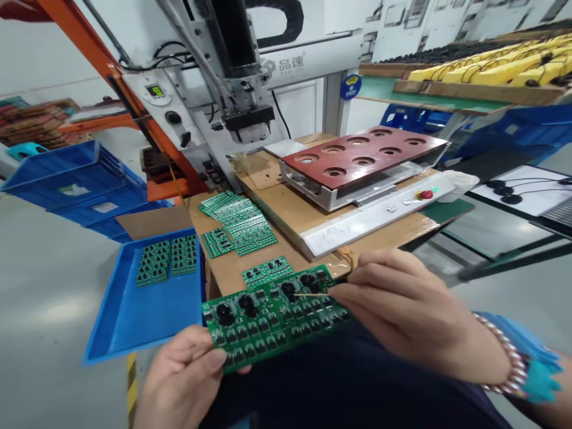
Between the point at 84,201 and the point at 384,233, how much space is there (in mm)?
1302

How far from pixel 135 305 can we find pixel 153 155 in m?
0.994

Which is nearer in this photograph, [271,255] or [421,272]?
[421,272]

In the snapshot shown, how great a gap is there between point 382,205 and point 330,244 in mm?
191

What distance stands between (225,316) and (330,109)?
862 mm

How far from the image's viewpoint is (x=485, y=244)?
1.138 meters

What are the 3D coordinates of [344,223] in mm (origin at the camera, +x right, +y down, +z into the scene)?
(135, 28, 439)

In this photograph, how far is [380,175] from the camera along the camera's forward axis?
0.479m

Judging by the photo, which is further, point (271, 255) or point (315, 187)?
point (271, 255)

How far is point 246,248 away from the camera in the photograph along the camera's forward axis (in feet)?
1.809

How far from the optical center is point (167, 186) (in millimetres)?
957

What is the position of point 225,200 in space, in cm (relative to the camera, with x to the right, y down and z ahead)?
(-22.7, -6.9, 68.6)

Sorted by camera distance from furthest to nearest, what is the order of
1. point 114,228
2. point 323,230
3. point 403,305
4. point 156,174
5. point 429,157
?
point 114,228 → point 156,174 → point 429,157 → point 323,230 → point 403,305

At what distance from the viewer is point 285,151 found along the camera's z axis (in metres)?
0.678

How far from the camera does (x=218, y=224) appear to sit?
2.201 feet

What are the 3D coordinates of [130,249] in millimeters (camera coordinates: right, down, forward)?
(-758, 229, 871)

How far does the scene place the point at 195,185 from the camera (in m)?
0.878

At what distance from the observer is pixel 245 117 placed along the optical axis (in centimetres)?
40.1

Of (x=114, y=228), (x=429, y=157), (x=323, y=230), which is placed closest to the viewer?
(x=323, y=230)

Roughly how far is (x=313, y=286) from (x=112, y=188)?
1178mm

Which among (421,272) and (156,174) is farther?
(156,174)

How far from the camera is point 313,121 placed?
0.847 metres

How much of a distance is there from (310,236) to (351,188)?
18.4 cm
